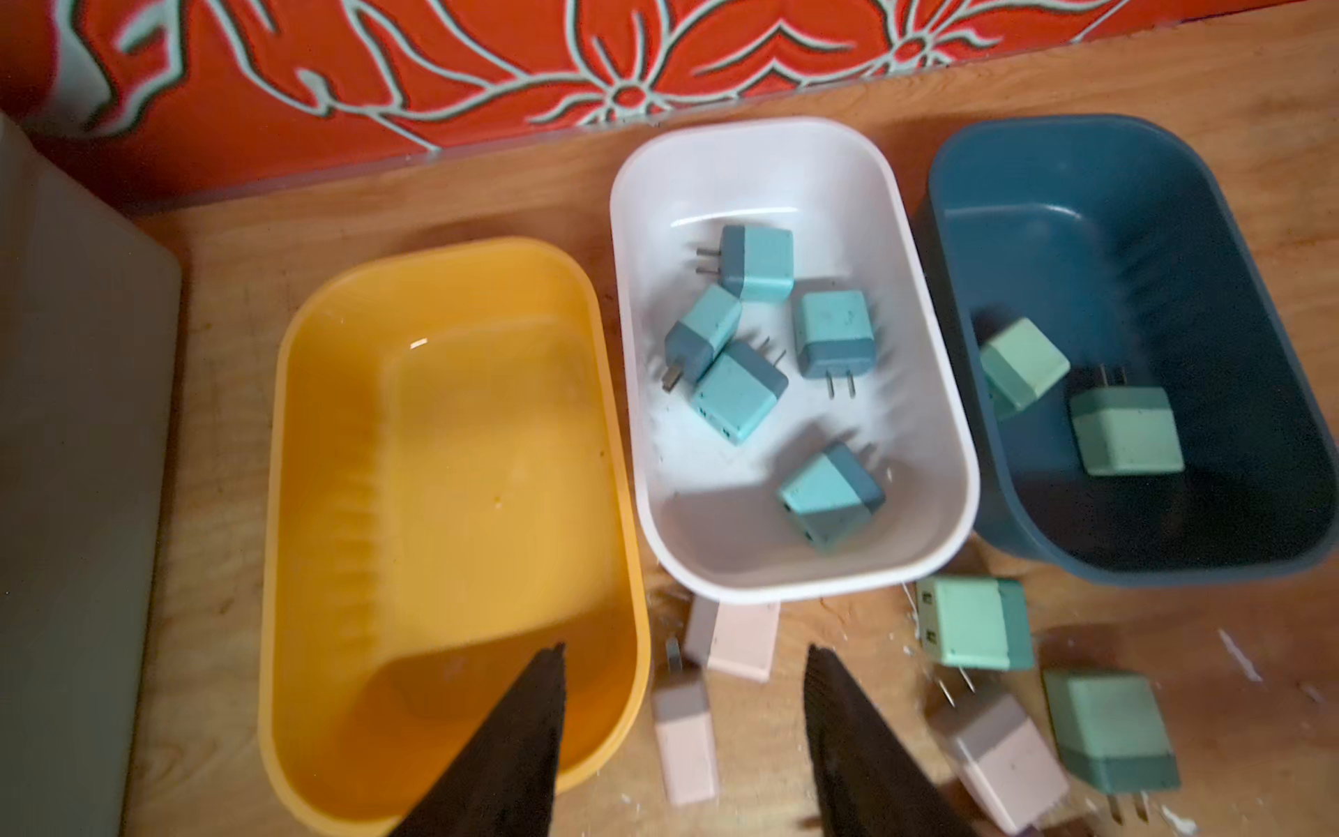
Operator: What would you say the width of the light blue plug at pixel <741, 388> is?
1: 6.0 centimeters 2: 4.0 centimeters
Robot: 2: 4.0 centimeters
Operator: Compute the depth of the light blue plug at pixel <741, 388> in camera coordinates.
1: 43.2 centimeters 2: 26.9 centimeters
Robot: 2: 26.9 centimeters
